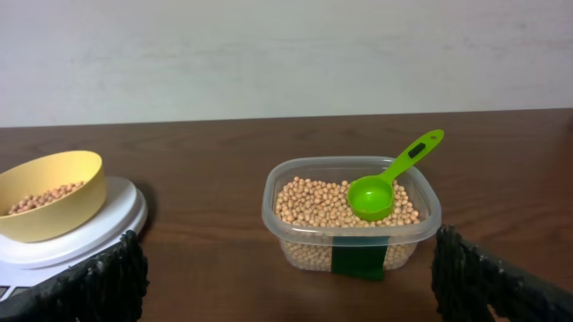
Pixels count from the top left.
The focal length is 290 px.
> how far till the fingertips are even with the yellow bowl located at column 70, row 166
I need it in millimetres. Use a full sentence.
Looking down the gripper's axis, the fingertips are behind the yellow bowl located at column 70, row 166 by 241 millimetres.
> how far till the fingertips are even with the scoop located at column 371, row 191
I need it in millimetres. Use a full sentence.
Looking down the gripper's axis, the fingertips are behind the scoop located at column 371, row 191 by 179 millimetres.
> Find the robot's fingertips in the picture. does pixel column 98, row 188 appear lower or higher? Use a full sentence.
In the picture, pixel column 98, row 188 appears higher than the robot's fingertips.
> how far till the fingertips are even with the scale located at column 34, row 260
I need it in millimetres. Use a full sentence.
Looking down the gripper's axis, the fingertips are behind the scale located at column 34, row 260 by 135 millimetres.
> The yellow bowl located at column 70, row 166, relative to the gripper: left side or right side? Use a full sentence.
Relative to the gripper, the yellow bowl located at column 70, row 166 is on the left.
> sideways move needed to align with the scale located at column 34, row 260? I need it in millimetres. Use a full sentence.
The lateral offset of the scale located at column 34, row 260 from the gripper fingertips is 238 millimetres to the left.
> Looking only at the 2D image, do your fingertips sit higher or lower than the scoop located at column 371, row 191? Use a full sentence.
The fingertips are lower in the 2D image.
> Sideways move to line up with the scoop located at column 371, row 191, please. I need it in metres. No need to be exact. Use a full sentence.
For the fingers to line up with the scoop located at column 371, row 191, the hand should shift 0.09 metres to the right.
